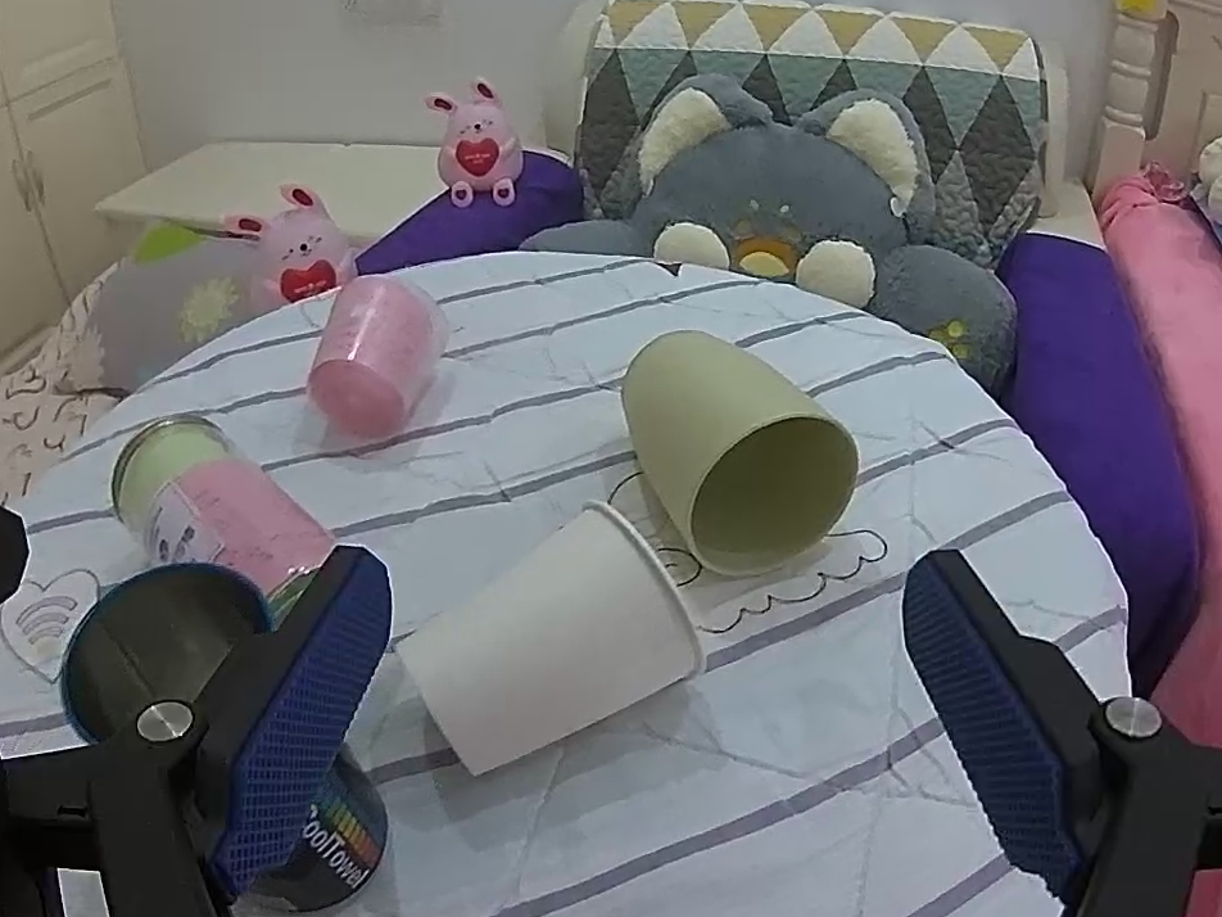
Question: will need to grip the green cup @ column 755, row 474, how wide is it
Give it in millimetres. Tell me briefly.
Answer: The green cup @ column 755, row 474 measures 69 millimetres across.

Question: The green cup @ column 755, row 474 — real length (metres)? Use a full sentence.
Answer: Judging from the image, the green cup @ column 755, row 474 is about 0.114 metres long.

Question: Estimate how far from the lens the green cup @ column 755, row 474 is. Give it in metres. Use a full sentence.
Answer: The green cup @ column 755, row 474 is at a depth of 0.340 metres.

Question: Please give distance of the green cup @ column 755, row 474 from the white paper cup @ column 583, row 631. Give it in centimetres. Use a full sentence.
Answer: The distance separating the green cup @ column 755, row 474 and the white paper cup @ column 583, row 631 is roughly 13.1 centimetres.

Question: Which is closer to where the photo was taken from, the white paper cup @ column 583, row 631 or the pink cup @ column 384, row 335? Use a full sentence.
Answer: Between the white paper cup @ column 583, row 631 and the pink cup @ column 384, row 335, the one closer to the camera is the white paper cup.

